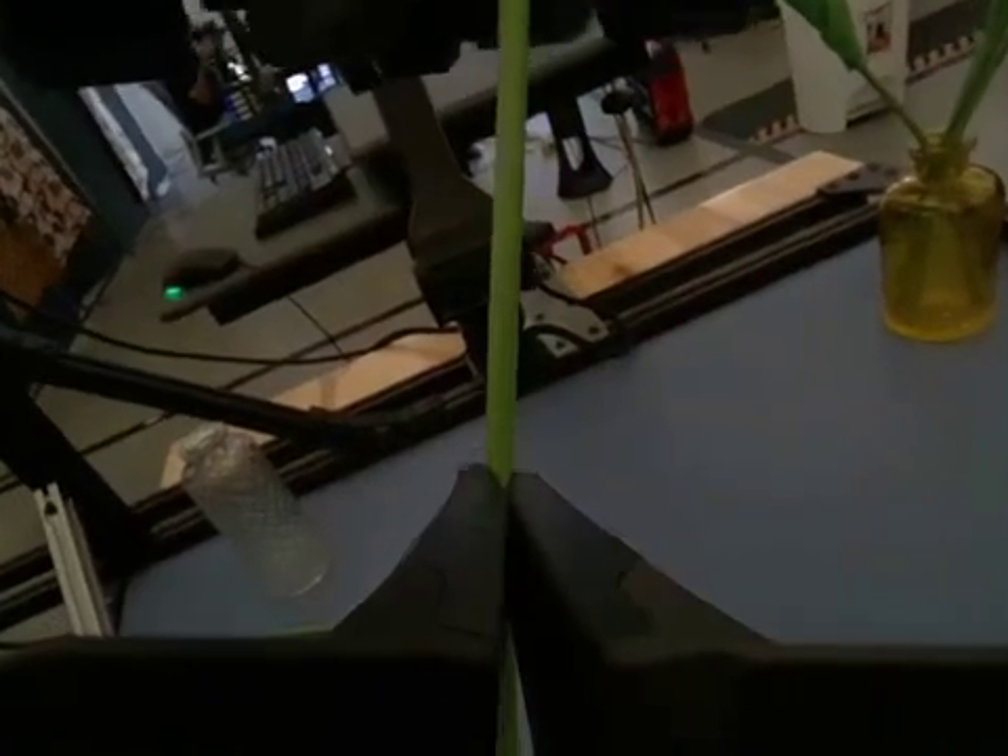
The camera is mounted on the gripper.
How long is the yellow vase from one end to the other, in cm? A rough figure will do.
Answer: 13
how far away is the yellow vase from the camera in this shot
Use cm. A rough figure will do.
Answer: 41
